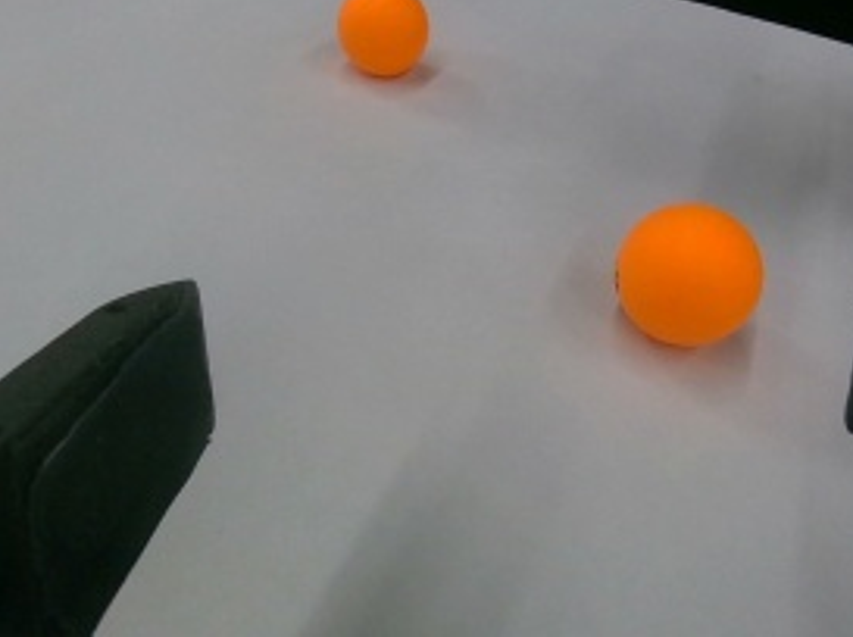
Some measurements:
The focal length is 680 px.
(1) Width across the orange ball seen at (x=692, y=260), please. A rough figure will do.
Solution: 4 cm
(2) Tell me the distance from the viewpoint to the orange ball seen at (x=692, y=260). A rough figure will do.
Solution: 18 cm
